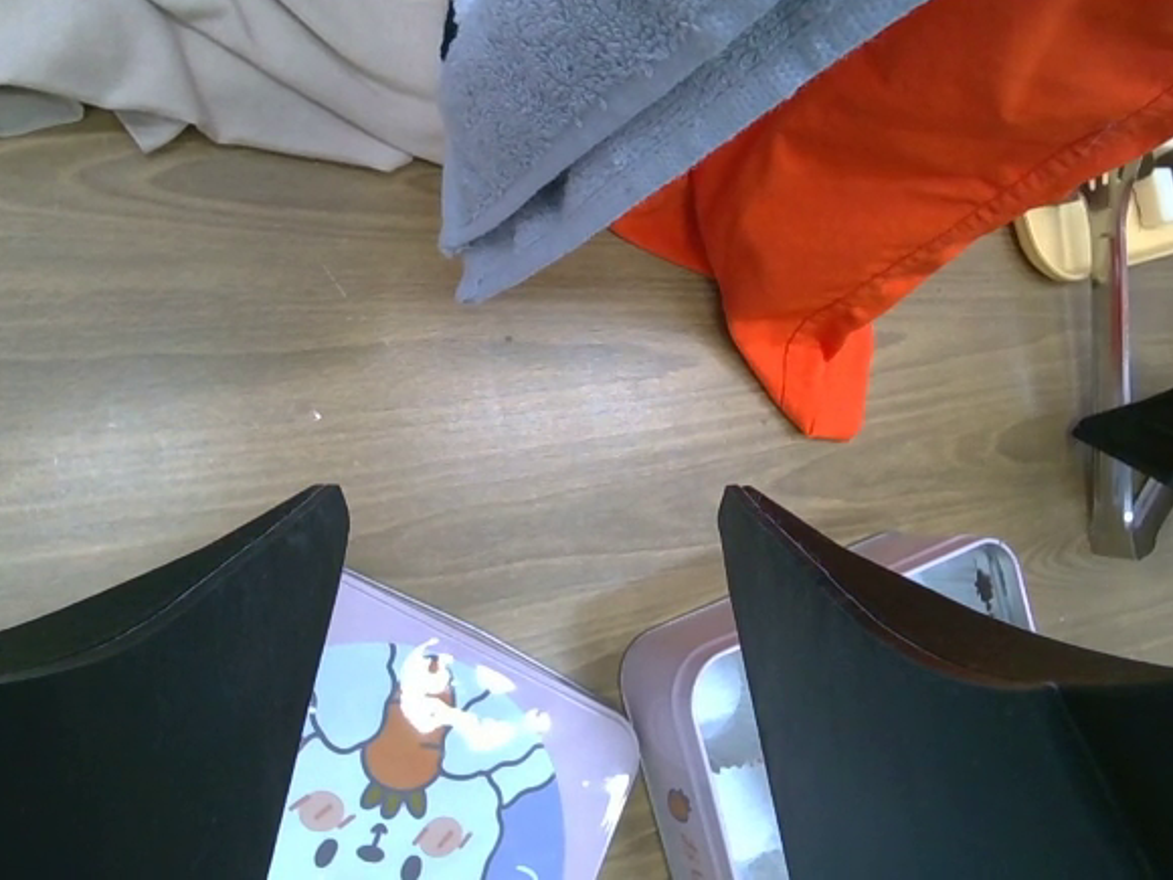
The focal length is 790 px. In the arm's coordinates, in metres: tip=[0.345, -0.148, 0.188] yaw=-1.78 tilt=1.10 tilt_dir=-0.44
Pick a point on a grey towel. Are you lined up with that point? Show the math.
Grey towel: pixel (680, 51)
Where the gripper would land if lowered straight down: (367, 523)
Error right in the image ≈ 0.009 m
Error up in the image ≈ 0.069 m
Image right, in the arm's axes = (cos(yaw), sin(yaw)) = (cos(-1.78), sin(-1.78)) = (-0.208, -0.978)
Image up, in the arm's axes = (-sin(yaw), cos(yaw)) = (0.978, -0.208)
Move = error right × image right + error up × image up = 0.009 × (-0.208, -0.978) + 0.069 × (0.978, -0.208) = (0.066, -0.023) m
New position = tip + move = (0.345, -0.148) + (0.066, -0.023) = (0.411, -0.171) m
Distance to move = √(0.066² + (-0.023)²) = 0.070 m
Lined up (within 0.02 m)? 0.070 ≥ 0.02, so no
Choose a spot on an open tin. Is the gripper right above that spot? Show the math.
Open tin: pixel (690, 700)
Where the gripper would land if lowered straight down: (367, 523)
Error right in the image ≈ 0.109 m
Error up in the image ≈ -0.065 m
Image right, in the arm's axes = (cos(yaw), sin(yaw)) = (cos(-1.78), sin(-1.78)) = (-0.208, -0.978)
Image up, in the arm's axes = (-sin(yaw), cos(yaw)) = (0.978, -0.208)
Move = error right × image right + error up × image up = 0.109 × (-0.208, -0.978) + (-0.065) × (0.978, -0.208) = (-0.086, -0.093) m
New position = tip + move = (0.345, -0.148) + (-0.086, -0.093) = (0.259, -0.241) m
Distance to move = √((-0.086)² + (-0.093)²) = 0.127 m
Lined up (within 0.02 m)? 0.127 ≥ 0.02, so no
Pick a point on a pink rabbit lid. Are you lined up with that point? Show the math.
Pink rabbit lid: pixel (460, 739)
Where the gripper would land if lowered straight down: (367, 523)
Error right in the image ≈ 0.036 m
Error up in the image ≈ -0.081 m
Image right, in the arm's axes = (cos(yaw), sin(yaw)) = (cos(-1.78), sin(-1.78)) = (-0.208, -0.978)
Image up, in the arm's axes = (-sin(yaw), cos(yaw)) = (0.978, -0.208)
Move = error right × image right + error up × image up = 0.036 × (-0.208, -0.978) + (-0.081) × (0.978, -0.208) = (-0.087, -0.018) m
New position = tip + move = (0.345, -0.148) + (-0.087, -0.018) = (0.258, -0.166) m
Distance to move = √((-0.087)² + (-0.018)²) = 0.089 m
Lined up (within 0.02 m)? 0.089 ≥ 0.02, so no
